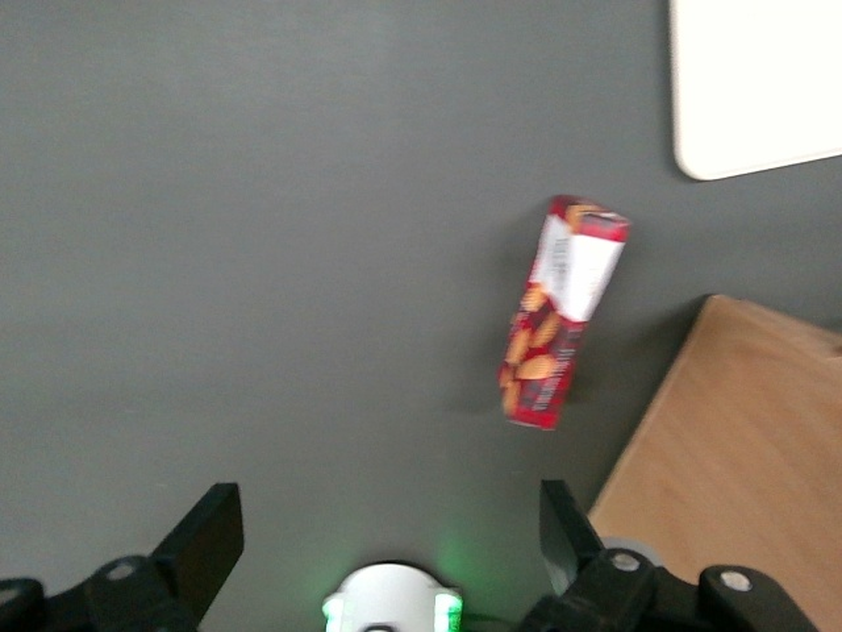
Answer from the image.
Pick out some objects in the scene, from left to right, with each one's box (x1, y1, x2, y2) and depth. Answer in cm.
red snack box: [499, 196, 629, 429], 42.7 cm
wooden board: [591, 296, 842, 631], 43.1 cm
white rectangular board: [671, 0, 842, 180], 46.4 cm

